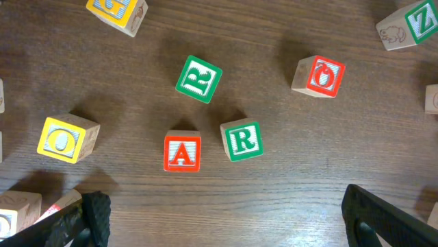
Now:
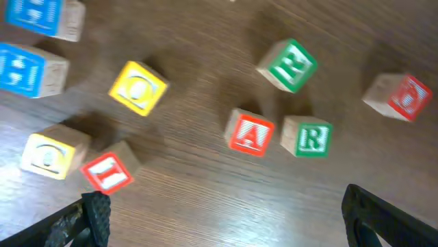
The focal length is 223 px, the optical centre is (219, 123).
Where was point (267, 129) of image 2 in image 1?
[195, 143]
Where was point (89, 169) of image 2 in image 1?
hidden
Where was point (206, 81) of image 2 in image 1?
[133, 114]
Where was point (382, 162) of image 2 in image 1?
[335, 142]
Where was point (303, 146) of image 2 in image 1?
[236, 150]
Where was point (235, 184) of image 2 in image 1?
[193, 203]
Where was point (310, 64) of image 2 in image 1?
[214, 73]
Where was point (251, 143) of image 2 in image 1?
[184, 160]
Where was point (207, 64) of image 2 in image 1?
[129, 98]
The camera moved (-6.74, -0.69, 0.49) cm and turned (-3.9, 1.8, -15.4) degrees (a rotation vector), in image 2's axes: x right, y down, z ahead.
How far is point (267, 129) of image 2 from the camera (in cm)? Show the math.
Match in image 1: (195, 143)
Lens distortion: small
Corrected for the turn = (195, 143) rotated by (3.9, -1.8, 15.4) degrees = (186, 120)
Shift in x = 186 − 267 = -81 px
Pixels from centre = 186 − 219 = -33 px
Depth = (focal length × move right − pixels from centre × move ahead) / shift = (223 × (-6.74) − (-33) × 0.49) / (-81) = (-1503.02 − (-16.17)) / (-81) = -1486.85 / (-81) = 18.4 cm
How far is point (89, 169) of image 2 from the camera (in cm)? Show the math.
Match in image 1: hidden, so can't triangulate
Depth ≈ 17.4 cm
